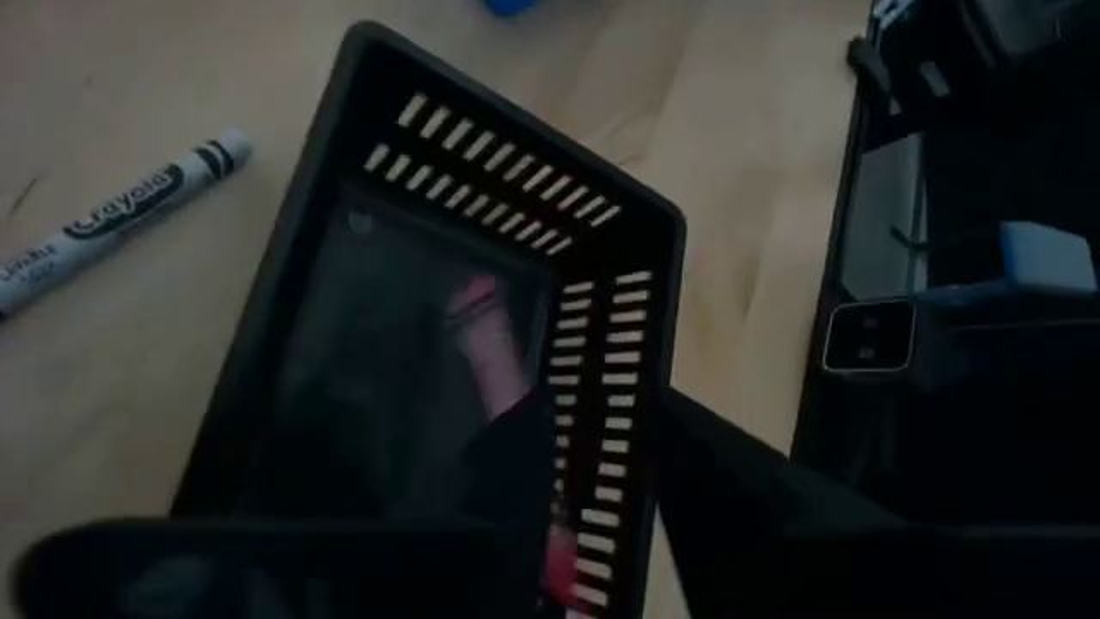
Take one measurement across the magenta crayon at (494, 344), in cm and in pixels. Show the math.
True size ≈ 2.0 cm
Endpoints: (461, 353), (515, 339)
Size in pixels = √((515 − 461)² + (353 − 339)²) = 56 px
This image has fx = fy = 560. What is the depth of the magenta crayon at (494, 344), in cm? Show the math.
Depth = focal length × true size ÷ size in pixels = 560 × 2.0 ÷ 56 = 20.0 cm
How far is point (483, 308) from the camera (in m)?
0.19
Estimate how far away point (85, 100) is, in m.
0.14
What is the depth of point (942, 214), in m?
2.49
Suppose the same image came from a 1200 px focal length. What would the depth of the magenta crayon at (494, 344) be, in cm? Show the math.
Depth = focal length × true size ÷ size in pixels = 1200 × 2.0 ÷ 56 = 42.9 cm
